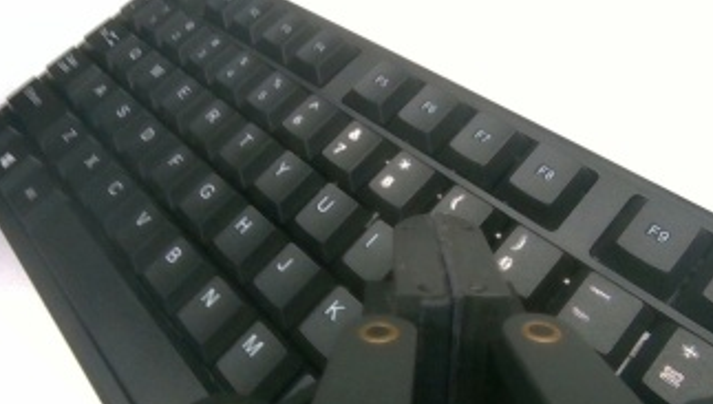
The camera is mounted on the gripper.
Pixel column 480, row 319 — depth? A rough figure will do. Use a full sentence.
From the viewpoint of this photo, pixel column 480, row 319 is 7 cm away.
Work out whether pixel column 486, row 274 or pixel column 462, row 34 is the more distant one. Use a full sentence.
Of the two, pixel column 486, row 274 and pixel column 462, row 34, the farther is pixel column 462, row 34.
Find the depth of the keyboard located at column 197, row 122. A rough figure will do. Use a full sentence.
Relative to the camera, the keyboard located at column 197, row 122 sits at a depth of 16 cm.
What is the true 3D distance from pixel column 462, row 34 to pixel column 486, row 274? A rough figure will do. Reply in plain English.
Straight-line distance, pixel column 462, row 34 to pixel column 486, row 274: 12 cm.
Pixel column 7, row 160 and pixel column 658, row 336: which is further from the camera? Use a full sentence.
Seen from the camera, of pixel column 7, row 160 and pixel column 658, row 336 the further one is pixel column 7, row 160.
